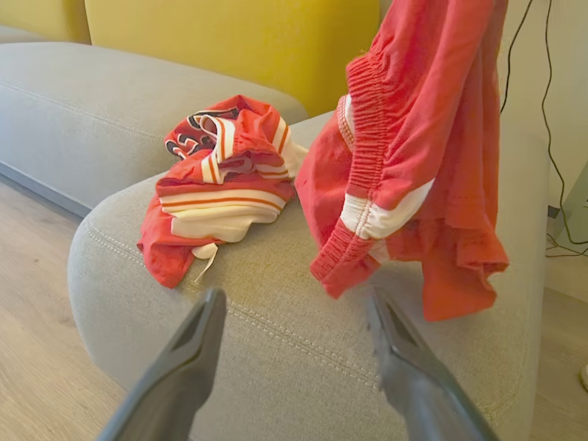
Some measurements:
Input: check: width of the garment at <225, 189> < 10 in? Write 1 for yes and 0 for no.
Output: 1
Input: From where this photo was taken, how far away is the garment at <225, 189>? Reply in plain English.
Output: Looks like 14.4 in.
